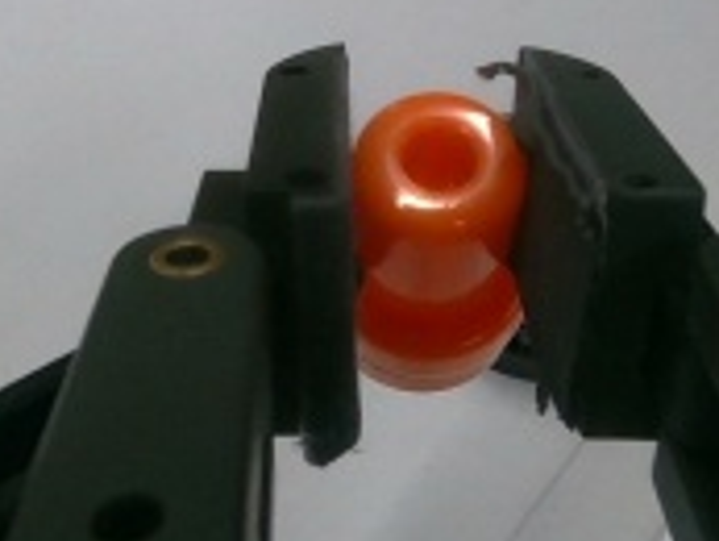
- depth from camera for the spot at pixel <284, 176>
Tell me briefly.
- In this image, the depth of the spot at pixel <284, 176> is roughly 3.3 in.
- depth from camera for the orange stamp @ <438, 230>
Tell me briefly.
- In this image, the depth of the orange stamp @ <438, 230> is roughly 4.0 in.
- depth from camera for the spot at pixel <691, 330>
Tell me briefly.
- In this image, the depth of the spot at pixel <691, 330> is roughly 3.1 in.
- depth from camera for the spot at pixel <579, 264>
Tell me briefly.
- In this image, the depth of the spot at pixel <579, 264> is roughly 3.4 in.
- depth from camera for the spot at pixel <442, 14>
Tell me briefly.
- In this image, the depth of the spot at pixel <442, 14> is roughly 10.2 in.
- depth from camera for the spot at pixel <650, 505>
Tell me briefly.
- In this image, the depth of the spot at pixel <650, 505> is roughly 7.2 in.
